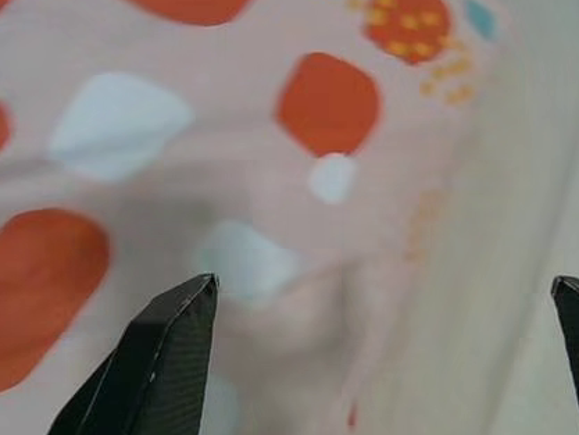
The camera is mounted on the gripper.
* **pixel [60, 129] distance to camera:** 22.5 centimeters
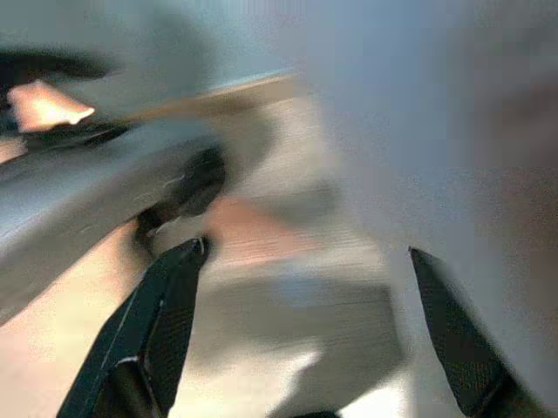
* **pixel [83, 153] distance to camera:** 27.2 centimeters
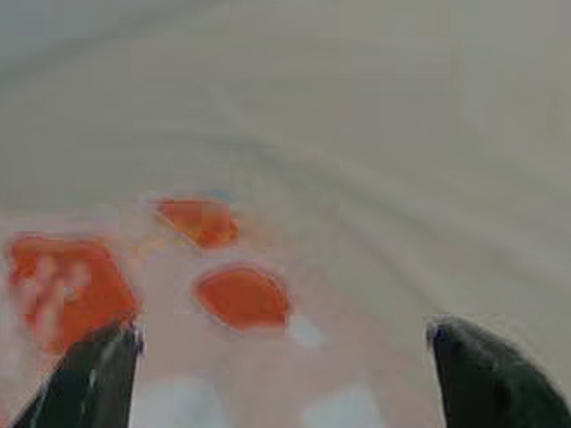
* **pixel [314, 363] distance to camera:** 28.7 centimeters
